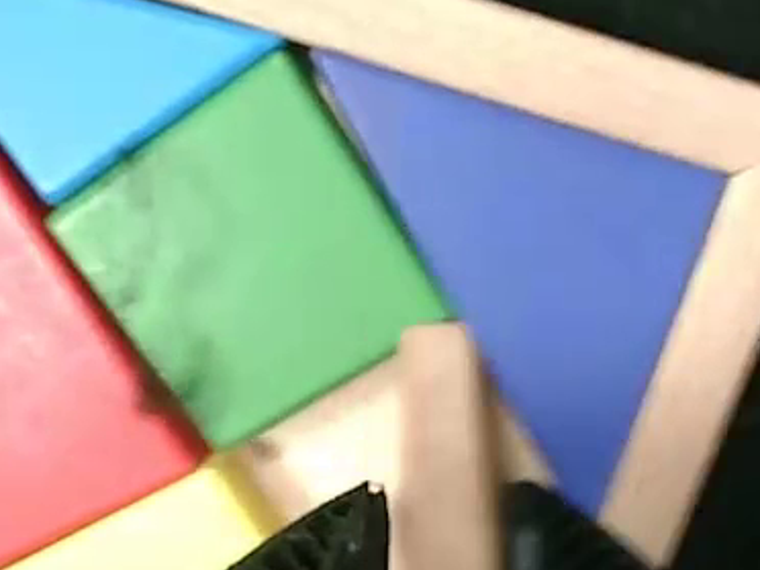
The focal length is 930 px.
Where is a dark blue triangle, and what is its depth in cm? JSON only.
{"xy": [548, 264], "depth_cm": 11.5}
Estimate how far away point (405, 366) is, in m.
0.118
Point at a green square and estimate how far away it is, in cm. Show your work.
Location: (244, 274)
Edges: (165, 131), (334, 387)
Span in the image = √((334 − 165)² + (387 − 131)²) = 307 px
Actual span ≈ 3.7 cm
Depth = focal length × actual span ÷ span in the image = 930 × 3.7 ÷ 307 = 11.2 cm
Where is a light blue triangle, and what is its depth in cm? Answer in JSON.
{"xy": [58, 48], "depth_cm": 11.0}
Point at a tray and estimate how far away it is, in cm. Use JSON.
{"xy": [718, 305], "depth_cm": 11.5}
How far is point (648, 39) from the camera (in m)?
0.110
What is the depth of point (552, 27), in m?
0.106
